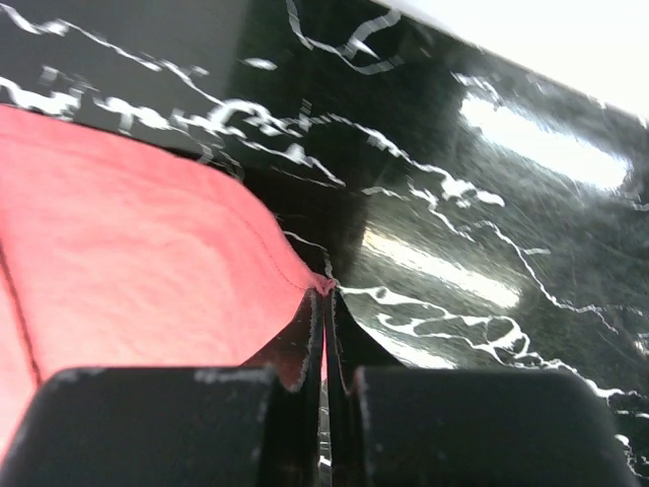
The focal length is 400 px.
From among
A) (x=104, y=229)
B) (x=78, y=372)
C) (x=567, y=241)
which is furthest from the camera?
(x=104, y=229)

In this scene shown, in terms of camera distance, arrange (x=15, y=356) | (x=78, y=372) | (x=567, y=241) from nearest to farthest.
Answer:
(x=78, y=372)
(x=567, y=241)
(x=15, y=356)

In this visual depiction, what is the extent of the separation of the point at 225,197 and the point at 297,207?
0.036 meters

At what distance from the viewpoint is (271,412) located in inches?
1.51

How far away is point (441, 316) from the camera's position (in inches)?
8.07

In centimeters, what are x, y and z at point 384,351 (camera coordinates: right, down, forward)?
(1.3, 2.3, 8.9)

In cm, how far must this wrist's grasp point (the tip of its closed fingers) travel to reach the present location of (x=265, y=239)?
6.4

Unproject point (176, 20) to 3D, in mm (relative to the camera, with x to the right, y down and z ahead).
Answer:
(-62, -92, 160)

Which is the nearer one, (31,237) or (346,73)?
(346,73)

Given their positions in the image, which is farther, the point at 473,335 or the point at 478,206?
the point at 473,335

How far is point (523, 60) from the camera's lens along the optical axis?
0.142 m

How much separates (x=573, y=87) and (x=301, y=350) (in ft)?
0.448

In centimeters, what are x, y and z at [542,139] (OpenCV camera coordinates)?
(8.3, -4.2, 15.4)

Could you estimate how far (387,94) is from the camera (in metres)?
0.157

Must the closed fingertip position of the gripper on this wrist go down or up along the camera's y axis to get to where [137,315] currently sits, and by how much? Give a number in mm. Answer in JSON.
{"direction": "down", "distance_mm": 23}

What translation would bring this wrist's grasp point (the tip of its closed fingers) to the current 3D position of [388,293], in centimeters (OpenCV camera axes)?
(3.3, 0.4, 5.6)

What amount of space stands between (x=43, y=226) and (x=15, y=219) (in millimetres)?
18

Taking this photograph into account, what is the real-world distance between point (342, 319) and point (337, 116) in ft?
0.302

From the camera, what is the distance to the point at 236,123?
0.578ft

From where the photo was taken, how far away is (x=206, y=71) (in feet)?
0.550

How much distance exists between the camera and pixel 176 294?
0.233 m

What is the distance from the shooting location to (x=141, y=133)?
0.188 metres

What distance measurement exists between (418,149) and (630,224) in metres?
0.093

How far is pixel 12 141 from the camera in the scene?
0.672 ft

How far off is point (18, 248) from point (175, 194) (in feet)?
0.410

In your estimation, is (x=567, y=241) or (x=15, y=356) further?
(x=15, y=356)

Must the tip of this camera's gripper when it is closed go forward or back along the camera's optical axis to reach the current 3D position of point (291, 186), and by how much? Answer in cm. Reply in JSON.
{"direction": "forward", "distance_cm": 3.7}
